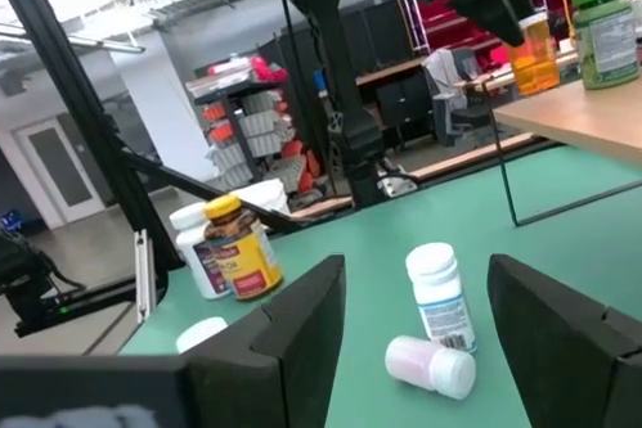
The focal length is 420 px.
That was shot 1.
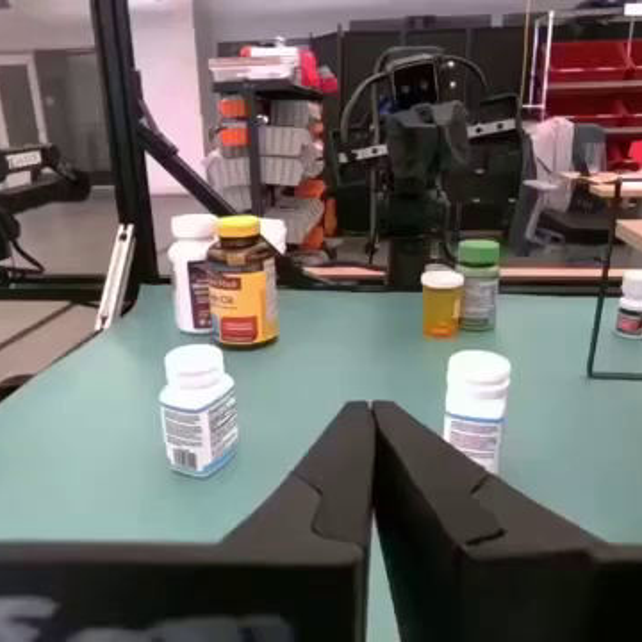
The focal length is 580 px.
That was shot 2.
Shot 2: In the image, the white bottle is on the left.
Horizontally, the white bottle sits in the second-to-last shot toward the right.
